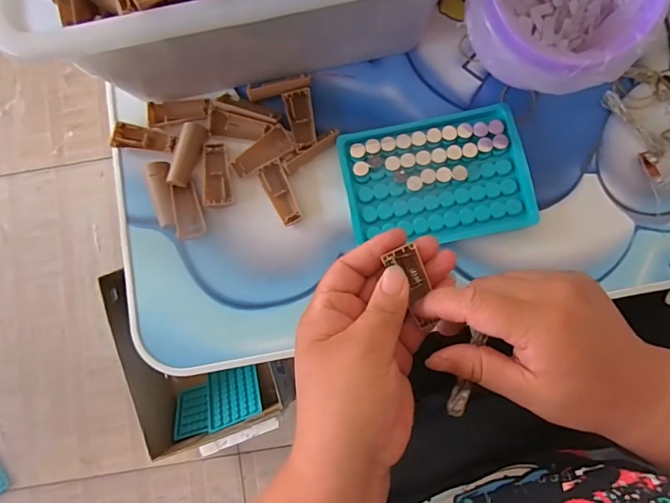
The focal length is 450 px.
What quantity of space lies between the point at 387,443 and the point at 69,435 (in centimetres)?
88.0

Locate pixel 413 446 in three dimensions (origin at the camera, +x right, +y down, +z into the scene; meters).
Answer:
(0.060, 0.147, 0.337)

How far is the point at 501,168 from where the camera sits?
0.330 m

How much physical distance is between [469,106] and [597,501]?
271 mm

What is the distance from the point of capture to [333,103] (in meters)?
0.358

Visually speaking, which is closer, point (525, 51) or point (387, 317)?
point (387, 317)

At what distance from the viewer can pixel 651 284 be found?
31.1cm

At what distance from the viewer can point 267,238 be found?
0.351 meters

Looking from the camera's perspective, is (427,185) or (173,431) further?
(173,431)

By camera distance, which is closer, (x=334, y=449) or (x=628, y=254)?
(x=334, y=449)

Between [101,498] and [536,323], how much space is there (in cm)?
93.5

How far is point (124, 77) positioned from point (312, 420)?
0.288m

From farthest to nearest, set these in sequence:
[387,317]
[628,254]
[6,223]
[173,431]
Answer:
[6,223], [173,431], [628,254], [387,317]

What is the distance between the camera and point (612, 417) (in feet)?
0.742

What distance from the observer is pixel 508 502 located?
0.225 m

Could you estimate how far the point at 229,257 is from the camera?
0.350 m

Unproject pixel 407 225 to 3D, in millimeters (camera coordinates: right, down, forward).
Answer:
(54, -19, 329)

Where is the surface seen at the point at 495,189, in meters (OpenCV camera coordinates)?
(0.119, -0.046, 0.327)

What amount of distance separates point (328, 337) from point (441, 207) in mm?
145

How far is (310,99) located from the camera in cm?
35.1

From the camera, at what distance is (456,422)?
13.31 inches

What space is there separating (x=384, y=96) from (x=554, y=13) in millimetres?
136

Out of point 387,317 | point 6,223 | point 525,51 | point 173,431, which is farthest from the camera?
point 6,223
